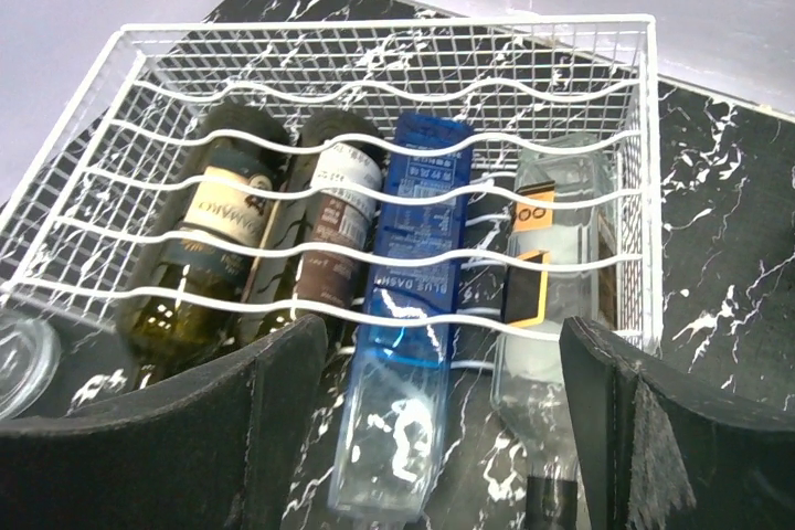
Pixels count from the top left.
Question: Suppose the picture is shown in a mirror. Does the dark bottle seen at 173,330 then appear on the right?
Answer: yes

Question: Is the wine rack seen at 541,77 less or more of a hazard to an arm working on the right side of the view than to one on the left?
Answer: more

Question: If you faced the camera, which of your ears, left or right, would be farther from the dark bottle seen at 173,330?
Answer: left

Question: To tow the wine rack seen at 541,77 toward the nearer side edge of the picture, do you pull it right?
Answer: yes

